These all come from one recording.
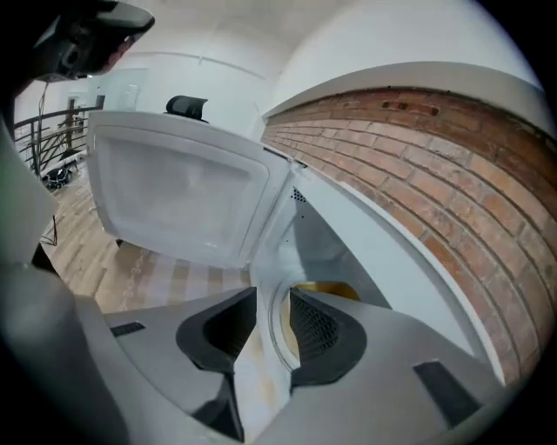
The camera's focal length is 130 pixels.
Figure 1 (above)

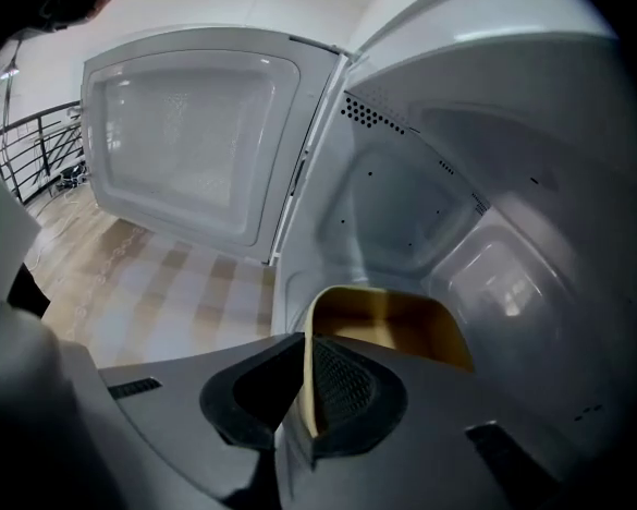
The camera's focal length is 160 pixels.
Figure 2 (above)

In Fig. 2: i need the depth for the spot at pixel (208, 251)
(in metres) 0.216 metres
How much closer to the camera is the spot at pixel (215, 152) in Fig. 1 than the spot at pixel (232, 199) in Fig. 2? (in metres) 0.030 metres
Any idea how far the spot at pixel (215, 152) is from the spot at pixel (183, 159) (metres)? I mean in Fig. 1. 0.046 metres
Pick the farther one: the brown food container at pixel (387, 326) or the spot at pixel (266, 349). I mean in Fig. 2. the brown food container at pixel (387, 326)
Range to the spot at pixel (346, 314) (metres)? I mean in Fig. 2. 0.144 metres
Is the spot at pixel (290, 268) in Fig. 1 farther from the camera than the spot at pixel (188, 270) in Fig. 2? yes
